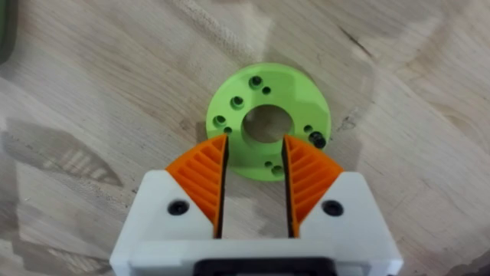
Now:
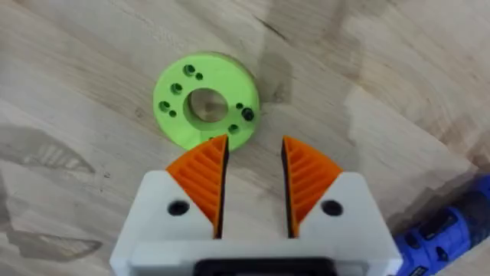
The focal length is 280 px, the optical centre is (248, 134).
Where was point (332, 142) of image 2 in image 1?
[403, 178]
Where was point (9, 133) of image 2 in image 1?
[32, 133]
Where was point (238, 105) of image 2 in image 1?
[306, 127]
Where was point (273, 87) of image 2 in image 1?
[346, 111]
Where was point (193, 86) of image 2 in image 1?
[257, 101]
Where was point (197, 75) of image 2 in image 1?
[264, 89]
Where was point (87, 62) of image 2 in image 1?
[135, 62]
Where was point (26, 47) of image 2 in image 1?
[67, 38]
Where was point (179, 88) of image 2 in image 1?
[239, 102]
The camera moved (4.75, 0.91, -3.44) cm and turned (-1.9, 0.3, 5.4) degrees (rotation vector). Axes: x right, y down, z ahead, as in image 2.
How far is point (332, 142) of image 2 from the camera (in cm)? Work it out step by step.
In image 1: (403, 178)
Lens distortion: small
With the camera's turn undone = (403, 178) rotated by (1.9, -0.3, -5.4) degrees = (404, 154)
Disparity in x = 404 - 332 = 72 px
Pixels from centre = 404 - 248 = 156 px
Depth = (focal length * move right - pixels from centre * move ahead) / disparity = (280 * 4.75 - 156 * (-3.44)) / 72 = (1330 - (-536.64)) / 72 = 1866.64 / 72 = 25.9 cm
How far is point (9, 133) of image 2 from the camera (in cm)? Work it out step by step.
In image 1: (32, 133)
Lens distortion: small
With the camera's turn undone = (32, 133) rotated by (1.9, -0.3, -5.4) degrees = (30, 144)
Disparity in x = 30 - 9 = 21 px
Pixels from centre = 30 - 248 = -218 px
Depth = (focal length * move right - pixels from centre * move ahead) / disparity = (280 * 4.75 - (-218) * (-3.44)) / 21 = (1330 - 749.92) / 21 = 580.08 / 21 = 27.6 cm
